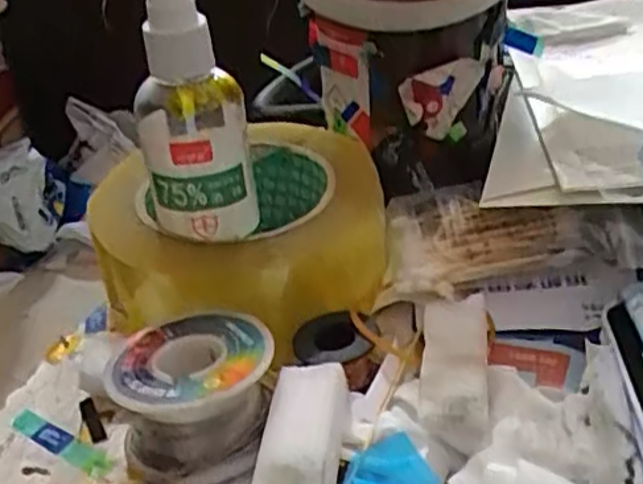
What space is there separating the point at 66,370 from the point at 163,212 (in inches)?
2.85

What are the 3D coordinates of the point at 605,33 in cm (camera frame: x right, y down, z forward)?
(19.3, -14.1, 52.5)

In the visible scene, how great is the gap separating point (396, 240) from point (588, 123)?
0.326 ft

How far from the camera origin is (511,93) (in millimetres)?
364

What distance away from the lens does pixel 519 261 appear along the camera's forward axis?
0.984 feet

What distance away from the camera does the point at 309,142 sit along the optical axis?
35.5cm

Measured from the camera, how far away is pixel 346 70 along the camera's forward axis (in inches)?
13.21

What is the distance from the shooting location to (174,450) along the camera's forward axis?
0.25 m

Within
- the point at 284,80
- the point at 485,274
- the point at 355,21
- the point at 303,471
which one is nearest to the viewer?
the point at 303,471

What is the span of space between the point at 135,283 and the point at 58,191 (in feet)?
4.74

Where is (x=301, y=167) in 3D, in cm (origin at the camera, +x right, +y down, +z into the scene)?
(-0.9, -3.3, 34.5)

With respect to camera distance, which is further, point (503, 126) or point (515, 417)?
point (503, 126)

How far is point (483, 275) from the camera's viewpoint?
0.986 feet

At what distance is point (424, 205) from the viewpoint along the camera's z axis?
0.33 metres

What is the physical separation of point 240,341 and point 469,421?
0.256ft

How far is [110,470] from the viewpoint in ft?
0.86

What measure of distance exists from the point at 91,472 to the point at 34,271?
4.932 ft

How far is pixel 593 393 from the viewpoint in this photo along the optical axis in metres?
0.23

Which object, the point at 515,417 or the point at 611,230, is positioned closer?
the point at 515,417

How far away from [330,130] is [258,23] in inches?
2.28

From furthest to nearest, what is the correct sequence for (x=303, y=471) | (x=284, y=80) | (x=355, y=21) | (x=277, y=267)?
(x=284, y=80) → (x=355, y=21) → (x=277, y=267) → (x=303, y=471)

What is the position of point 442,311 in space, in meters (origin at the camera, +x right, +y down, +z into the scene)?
(0.043, 0.024, 0.275)

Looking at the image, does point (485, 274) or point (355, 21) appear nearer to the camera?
point (485, 274)
